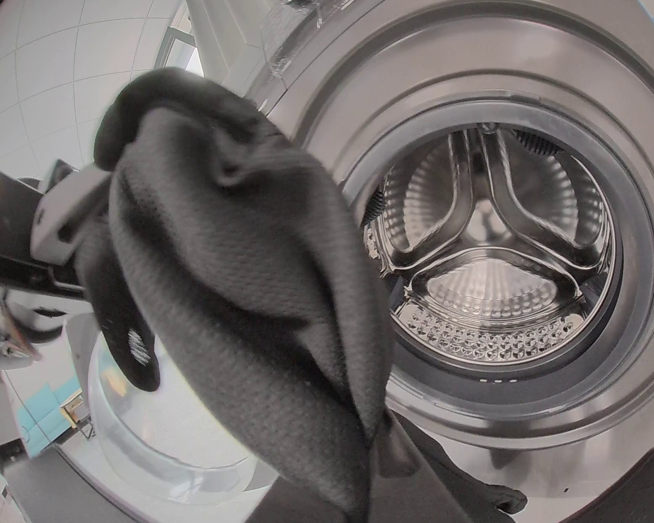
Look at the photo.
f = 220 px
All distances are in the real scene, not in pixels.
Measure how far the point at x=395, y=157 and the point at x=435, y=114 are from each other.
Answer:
4.6 centimetres
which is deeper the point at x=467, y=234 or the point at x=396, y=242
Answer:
The point at x=396, y=242
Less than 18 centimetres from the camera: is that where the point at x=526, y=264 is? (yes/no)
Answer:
No
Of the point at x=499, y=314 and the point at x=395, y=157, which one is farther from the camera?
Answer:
The point at x=499, y=314
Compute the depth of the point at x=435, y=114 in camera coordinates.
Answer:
12.3 centimetres
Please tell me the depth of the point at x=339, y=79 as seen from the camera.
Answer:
15.6 centimetres
